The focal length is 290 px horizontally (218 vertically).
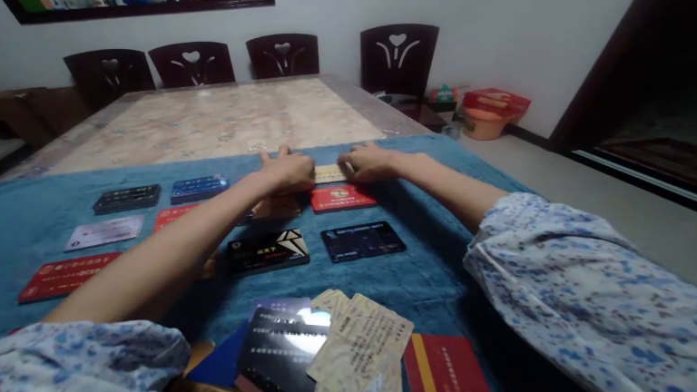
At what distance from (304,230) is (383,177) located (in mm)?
134

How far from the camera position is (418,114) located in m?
1.806

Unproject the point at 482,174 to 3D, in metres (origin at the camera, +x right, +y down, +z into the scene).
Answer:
(0.204, -0.048, 0.491)

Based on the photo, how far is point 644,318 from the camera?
0.181m

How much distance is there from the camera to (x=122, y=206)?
1.253 feet

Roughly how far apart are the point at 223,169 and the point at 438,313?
0.394m

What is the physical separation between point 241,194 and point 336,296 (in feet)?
0.510

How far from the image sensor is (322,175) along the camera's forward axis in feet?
1.528

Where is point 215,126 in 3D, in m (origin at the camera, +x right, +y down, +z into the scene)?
(-0.346, -0.235, 0.669)

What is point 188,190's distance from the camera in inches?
16.18

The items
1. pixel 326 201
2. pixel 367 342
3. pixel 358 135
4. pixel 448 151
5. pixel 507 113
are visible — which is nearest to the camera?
pixel 367 342

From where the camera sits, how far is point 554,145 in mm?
1998

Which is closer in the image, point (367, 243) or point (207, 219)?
point (207, 219)

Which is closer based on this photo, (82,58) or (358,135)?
(358,135)

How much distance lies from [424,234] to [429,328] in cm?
12.7

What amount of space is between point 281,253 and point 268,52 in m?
1.637

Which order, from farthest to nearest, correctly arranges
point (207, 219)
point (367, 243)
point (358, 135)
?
point (358, 135) > point (367, 243) > point (207, 219)

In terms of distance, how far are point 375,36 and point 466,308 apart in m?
1.733

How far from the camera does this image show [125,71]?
1.272m

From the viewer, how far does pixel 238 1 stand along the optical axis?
1.250m

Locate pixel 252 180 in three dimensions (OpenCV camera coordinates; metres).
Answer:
(-0.104, -0.021, 0.299)

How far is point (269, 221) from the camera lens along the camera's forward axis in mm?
373

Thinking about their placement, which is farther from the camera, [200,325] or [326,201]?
[326,201]
